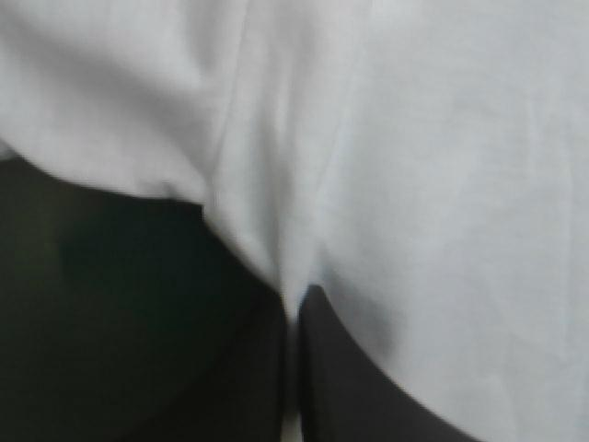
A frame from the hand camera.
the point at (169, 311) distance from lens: 0.12 meters
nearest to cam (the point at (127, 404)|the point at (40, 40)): The point at (40, 40)
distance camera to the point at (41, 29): 0.10 meters
